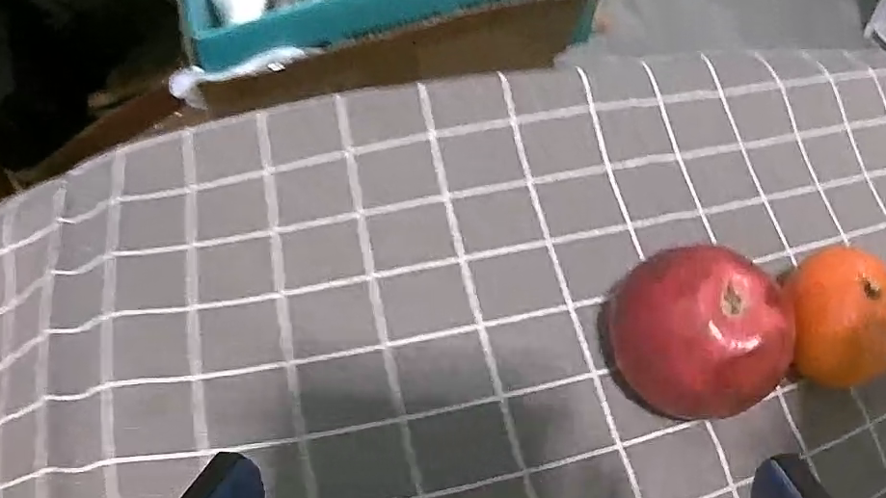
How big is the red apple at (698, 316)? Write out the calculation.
True size ≈ 6.5 cm
Edges: (694, 245), (705, 418)
Size in pixels = √((705 − 694)² + (418 − 245)²) = 173 px
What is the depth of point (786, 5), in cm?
104.0
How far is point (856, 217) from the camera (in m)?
0.294
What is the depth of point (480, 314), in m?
0.256
